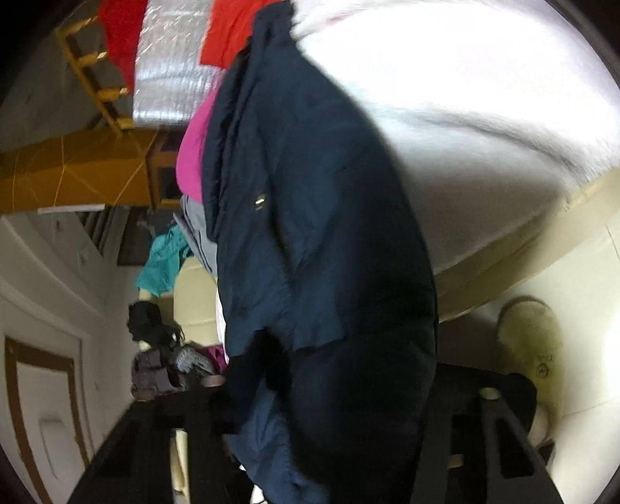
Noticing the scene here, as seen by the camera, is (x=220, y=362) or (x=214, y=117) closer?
(x=214, y=117)

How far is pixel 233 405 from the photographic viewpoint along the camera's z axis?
7.4 cm

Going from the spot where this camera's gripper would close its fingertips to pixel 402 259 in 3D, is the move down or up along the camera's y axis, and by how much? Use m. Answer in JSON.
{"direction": "up", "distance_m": 0.041}

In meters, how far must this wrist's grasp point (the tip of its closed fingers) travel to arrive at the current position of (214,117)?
0.313

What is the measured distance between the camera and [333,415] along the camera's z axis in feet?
0.204

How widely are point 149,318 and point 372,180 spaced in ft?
3.574

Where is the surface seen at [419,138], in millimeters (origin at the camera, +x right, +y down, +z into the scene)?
(41, -52, 76)

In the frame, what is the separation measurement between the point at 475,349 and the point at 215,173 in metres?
0.551

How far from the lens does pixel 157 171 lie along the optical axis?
97.7cm

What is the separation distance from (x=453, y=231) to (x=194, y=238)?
1039mm

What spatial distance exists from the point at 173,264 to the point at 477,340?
1200 mm

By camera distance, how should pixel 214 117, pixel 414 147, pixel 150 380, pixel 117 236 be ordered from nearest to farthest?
pixel 414 147 → pixel 214 117 → pixel 150 380 → pixel 117 236

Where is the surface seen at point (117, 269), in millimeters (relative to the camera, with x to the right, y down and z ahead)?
(-3749, -50, 3421)

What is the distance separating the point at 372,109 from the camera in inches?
3.27

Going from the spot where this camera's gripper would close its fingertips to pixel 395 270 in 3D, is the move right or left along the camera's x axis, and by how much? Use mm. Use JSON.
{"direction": "right", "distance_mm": 27}

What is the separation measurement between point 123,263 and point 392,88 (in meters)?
5.109

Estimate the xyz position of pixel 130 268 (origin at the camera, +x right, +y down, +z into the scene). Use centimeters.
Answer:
(-350.2, -6.4, 358.5)

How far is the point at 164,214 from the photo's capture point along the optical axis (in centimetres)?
394.4

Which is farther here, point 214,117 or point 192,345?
point 192,345

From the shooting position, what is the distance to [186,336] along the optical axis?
84.8cm

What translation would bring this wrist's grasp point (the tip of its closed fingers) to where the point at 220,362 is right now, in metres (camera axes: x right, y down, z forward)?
(-0.333, 0.285, 0.636)

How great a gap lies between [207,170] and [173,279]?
0.841 m

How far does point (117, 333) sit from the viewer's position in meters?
2.936

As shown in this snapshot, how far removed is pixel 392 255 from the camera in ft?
0.258

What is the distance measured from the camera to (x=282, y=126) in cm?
12.2

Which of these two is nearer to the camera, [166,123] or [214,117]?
[214,117]

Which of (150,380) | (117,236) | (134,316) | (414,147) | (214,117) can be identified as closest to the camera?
(414,147)
